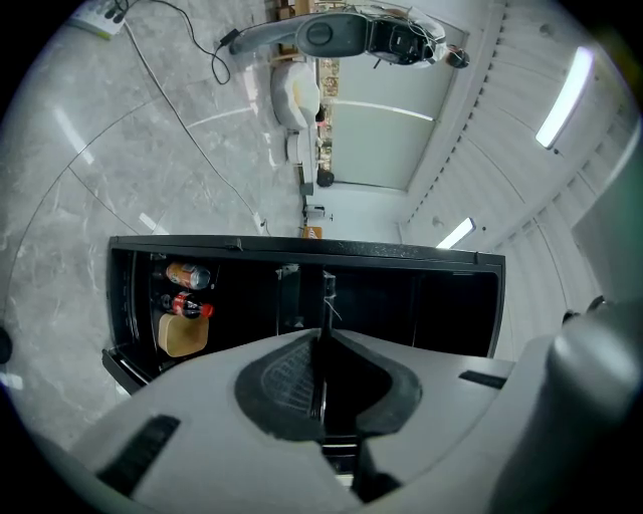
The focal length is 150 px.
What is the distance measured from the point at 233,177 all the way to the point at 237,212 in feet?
0.84

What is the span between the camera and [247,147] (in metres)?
1.01

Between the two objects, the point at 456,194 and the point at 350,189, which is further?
the point at 350,189

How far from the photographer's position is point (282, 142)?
176.7cm

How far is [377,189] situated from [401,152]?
998 mm

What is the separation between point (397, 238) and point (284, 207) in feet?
9.84

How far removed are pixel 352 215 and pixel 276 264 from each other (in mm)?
3979

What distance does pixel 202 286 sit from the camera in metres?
0.30

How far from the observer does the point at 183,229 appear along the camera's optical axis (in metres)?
0.57

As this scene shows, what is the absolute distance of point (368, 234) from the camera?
375.5 centimetres

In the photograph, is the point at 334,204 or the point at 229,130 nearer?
the point at 229,130

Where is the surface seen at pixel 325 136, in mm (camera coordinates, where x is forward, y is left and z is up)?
(2427, -66, 2267)

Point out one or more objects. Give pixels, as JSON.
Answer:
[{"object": "shelf", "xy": [323, 300]}]

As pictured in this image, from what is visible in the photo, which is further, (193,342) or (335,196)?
(335,196)

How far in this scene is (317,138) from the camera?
2398mm

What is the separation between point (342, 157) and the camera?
2.80 m

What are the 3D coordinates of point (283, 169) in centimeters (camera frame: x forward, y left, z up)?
(196.4, 53.7, 124.3)

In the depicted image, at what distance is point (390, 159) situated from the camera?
8.749ft
